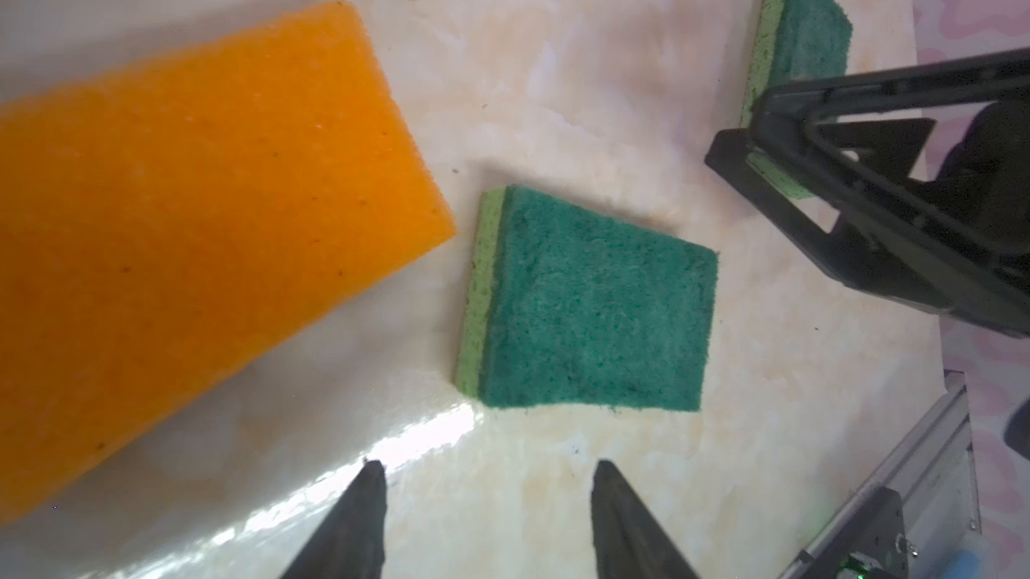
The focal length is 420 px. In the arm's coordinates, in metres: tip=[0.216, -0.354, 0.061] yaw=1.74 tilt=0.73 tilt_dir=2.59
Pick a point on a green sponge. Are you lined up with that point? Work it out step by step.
Green sponge: pixel (589, 300)
Where the gripper would land, going straight down: (399, 416)
Gap right in the image ≈ 0.068 m
Gap up in the image ≈ 0.035 m
Image right, in the arm's axes = (cos(yaw), sin(yaw)) = (cos(1.74), sin(1.74)) = (-0.168, 0.986)
Image up, in the arm's axes = (-sin(yaw), cos(yaw)) = (-0.986, -0.168)
Move = gap right × image right + gap up × image up = 0.068 × (-0.168, 0.986) + 0.035 × (-0.986, -0.168) = (-0.046, 0.061) m
New position = tip + move = (0.216, -0.354) + (-0.046, 0.061) = (0.170, -0.293) m
Length of the move = √((-0.046)² + 0.061²) = 0.076 m
Lined up (within 0.02 m)? 0.076 ≥ 0.02, so no
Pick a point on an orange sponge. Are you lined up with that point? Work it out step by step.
Orange sponge: pixel (163, 235)
Where the gripper would land, going straight down: (399, 416)
Gap right in the image ≈ -0.063 m
Gap up in the image ≈ 0.053 m
Image right, in the arm's axes = (cos(yaw), sin(yaw)) = (cos(1.74), sin(1.74)) = (-0.168, 0.986)
Image up, in the arm's axes = (-sin(yaw), cos(yaw)) = (-0.986, -0.168)
Move = gap right × image right + gap up × image up = -0.063 × (-0.168, 0.986) + 0.053 × (-0.986, -0.168) = (-0.042, -0.071) m
New position = tip + move = (0.216, -0.354) + (-0.042, -0.071) = (0.174, -0.425) m
Length of the move = √((-0.042)² + (-0.071)²) = 0.082 m
Lined up (within 0.02 m)? 0.082 ≥ 0.02, so no
